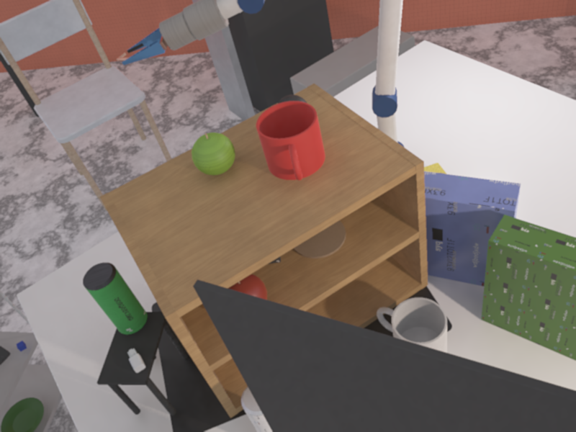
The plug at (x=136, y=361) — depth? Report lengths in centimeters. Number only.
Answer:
86.2
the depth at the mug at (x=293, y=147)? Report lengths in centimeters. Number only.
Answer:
78.1
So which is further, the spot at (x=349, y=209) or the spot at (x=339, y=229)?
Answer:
spot at (x=339, y=229)
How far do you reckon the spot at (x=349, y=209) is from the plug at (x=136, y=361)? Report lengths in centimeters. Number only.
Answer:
40.8
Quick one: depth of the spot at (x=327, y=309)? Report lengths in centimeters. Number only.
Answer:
101.6
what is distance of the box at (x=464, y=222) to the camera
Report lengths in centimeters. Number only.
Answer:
90.1
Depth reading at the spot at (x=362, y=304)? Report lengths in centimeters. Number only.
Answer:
100.9
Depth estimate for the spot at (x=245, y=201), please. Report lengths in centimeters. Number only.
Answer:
82.8
